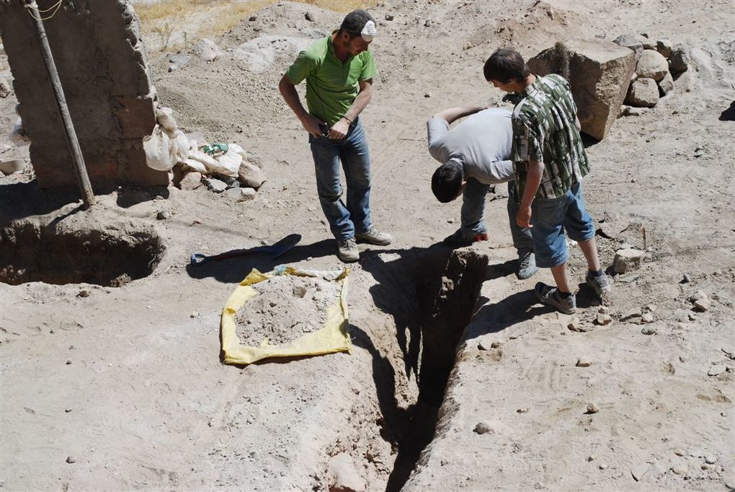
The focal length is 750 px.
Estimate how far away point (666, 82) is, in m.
7.766
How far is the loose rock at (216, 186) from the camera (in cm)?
709.4
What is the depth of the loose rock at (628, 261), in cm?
512.5
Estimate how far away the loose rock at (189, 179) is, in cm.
705.1
